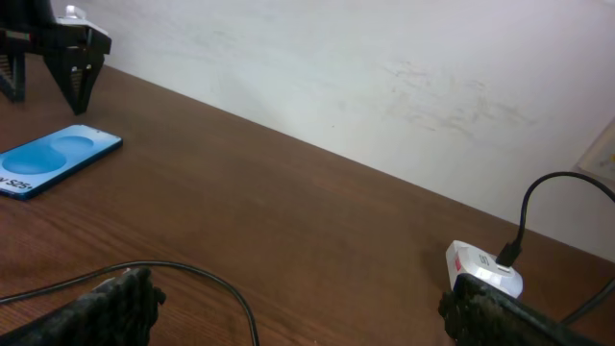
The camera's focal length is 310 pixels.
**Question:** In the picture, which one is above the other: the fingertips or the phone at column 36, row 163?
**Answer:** The phone at column 36, row 163.

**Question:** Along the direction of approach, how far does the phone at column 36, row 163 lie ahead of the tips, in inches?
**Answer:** 9.7 inches.

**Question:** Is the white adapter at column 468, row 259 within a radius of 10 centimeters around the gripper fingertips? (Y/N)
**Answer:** N.

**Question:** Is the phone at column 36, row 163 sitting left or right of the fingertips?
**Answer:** Left.

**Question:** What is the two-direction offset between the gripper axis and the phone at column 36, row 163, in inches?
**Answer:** Left by 11.9 inches; down by 2.5 inches.

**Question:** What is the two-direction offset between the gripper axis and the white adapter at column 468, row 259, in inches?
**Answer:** Right by 7.1 inches; down by 6.3 inches.

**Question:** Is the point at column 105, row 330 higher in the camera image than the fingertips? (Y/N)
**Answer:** N.

